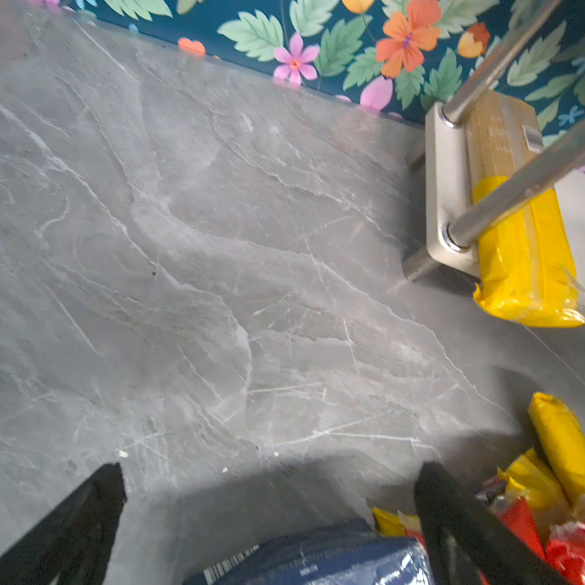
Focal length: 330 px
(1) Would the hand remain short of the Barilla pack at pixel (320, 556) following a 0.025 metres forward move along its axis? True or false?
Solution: true
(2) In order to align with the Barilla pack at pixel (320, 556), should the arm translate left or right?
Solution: right
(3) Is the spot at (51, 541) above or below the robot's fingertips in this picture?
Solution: below
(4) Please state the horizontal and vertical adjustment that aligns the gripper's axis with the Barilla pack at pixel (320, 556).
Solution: right: 0.024 metres and down: 0.111 metres
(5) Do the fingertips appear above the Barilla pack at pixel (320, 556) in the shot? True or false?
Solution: true
